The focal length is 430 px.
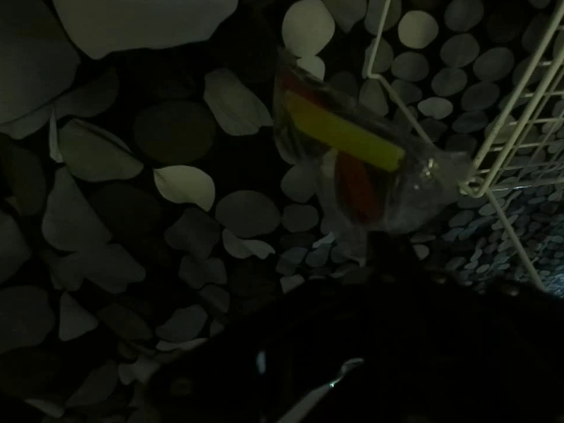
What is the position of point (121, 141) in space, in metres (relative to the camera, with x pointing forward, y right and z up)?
(0.445, -0.161, 0.070)

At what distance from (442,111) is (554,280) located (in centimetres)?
66.5

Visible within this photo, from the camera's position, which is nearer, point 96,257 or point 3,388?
point 96,257

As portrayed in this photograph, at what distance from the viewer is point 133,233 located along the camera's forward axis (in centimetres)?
50.5

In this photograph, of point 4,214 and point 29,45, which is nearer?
point 29,45

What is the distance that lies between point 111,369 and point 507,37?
74.3 centimetres

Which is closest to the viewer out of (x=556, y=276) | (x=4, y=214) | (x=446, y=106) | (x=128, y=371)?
(x=4, y=214)

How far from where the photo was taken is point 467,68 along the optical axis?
479 mm

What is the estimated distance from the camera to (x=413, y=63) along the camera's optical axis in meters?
0.475

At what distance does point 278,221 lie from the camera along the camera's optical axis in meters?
0.568

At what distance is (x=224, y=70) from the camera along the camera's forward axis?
410mm

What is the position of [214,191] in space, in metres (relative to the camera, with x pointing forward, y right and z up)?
(0.521, -0.080, 0.024)

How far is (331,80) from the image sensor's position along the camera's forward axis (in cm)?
44.8

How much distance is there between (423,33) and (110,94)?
32.0cm

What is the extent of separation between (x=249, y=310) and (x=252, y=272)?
9.5cm

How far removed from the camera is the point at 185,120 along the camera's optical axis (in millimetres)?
446

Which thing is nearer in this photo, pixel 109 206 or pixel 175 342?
pixel 109 206

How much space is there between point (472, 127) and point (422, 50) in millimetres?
146

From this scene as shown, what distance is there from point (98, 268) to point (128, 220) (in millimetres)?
62

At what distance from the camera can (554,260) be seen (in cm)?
89.3

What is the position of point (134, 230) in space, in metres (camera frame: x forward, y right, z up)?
(0.507, -0.169, -0.021)

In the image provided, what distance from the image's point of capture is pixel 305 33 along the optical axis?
38.7 cm

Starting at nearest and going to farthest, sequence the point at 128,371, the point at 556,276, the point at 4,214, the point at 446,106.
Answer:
1. the point at 4,214
2. the point at 446,106
3. the point at 128,371
4. the point at 556,276
